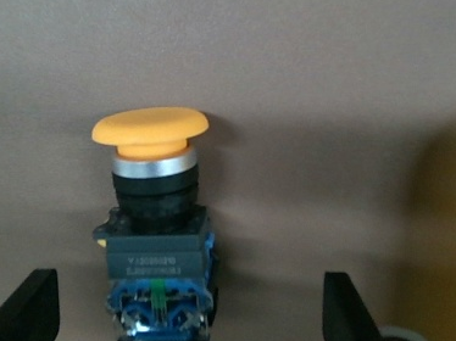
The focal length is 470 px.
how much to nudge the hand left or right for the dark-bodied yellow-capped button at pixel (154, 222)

It comes to 13 millimeters left.

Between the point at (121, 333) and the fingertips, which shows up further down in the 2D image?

The point at (121, 333) is further down in the 2D image.

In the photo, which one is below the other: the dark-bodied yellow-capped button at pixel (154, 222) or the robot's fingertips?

In the photo, the robot's fingertips are below the dark-bodied yellow-capped button at pixel (154, 222).

